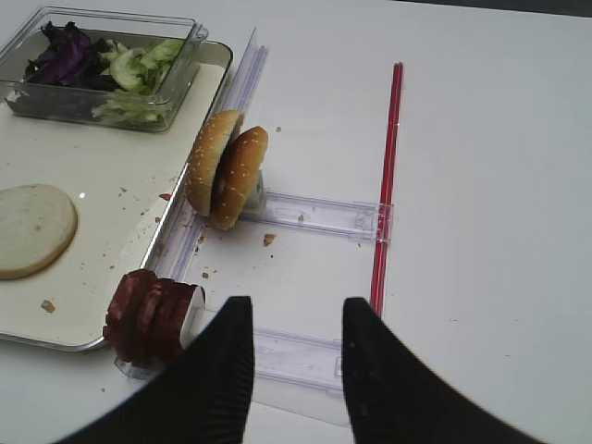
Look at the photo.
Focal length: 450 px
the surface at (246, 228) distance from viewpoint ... 40 cm
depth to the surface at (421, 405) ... 7 cm
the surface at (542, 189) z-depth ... 43 cm
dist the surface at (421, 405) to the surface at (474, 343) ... 30 cm
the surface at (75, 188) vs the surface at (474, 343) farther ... the surface at (75, 188)
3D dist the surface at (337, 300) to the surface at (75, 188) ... 27 cm
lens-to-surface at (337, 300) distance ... 36 cm
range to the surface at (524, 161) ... 45 cm
